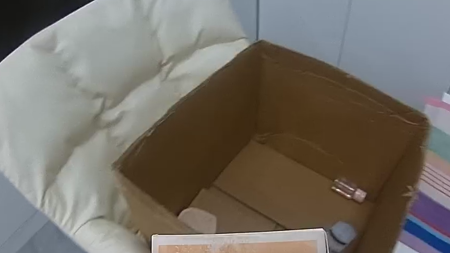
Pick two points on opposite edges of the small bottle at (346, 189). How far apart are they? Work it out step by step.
True span ≈ 6.4 cm
Edges: (332, 182), (365, 199)
Span in pixels = √((365 - 332)² + (199 - 182)²) = 37 px
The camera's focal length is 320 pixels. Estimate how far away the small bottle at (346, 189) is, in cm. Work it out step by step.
Depth = focal length × true span / span in pixels = 320 × 6.4 / 37 = 55.4 cm
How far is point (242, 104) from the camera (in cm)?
49.6
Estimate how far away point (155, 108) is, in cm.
54.4
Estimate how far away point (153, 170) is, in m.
0.37
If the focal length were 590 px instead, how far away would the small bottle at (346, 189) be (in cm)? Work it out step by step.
Depth = focal length × true span / span in pixels = 590 × 6.4 / 37 = 102.1 cm
